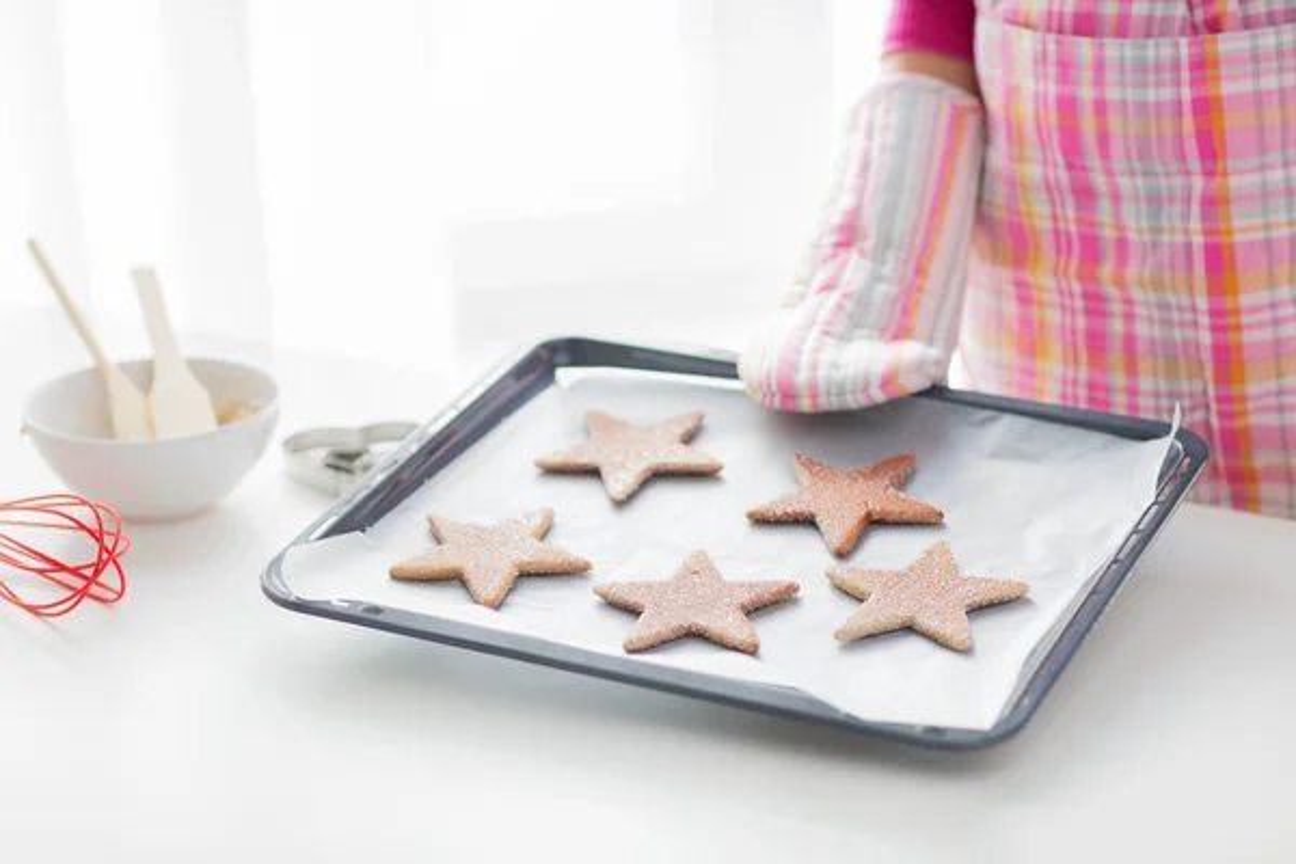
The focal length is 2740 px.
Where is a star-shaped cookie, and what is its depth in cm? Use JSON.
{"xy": [491, 556], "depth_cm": 140.6}
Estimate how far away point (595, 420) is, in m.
1.559
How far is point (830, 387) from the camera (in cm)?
151.3
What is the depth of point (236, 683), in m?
1.366
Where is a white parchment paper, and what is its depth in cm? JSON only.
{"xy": [649, 534], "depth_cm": 144.6}
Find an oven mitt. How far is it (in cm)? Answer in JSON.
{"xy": [882, 260], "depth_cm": 157.1}
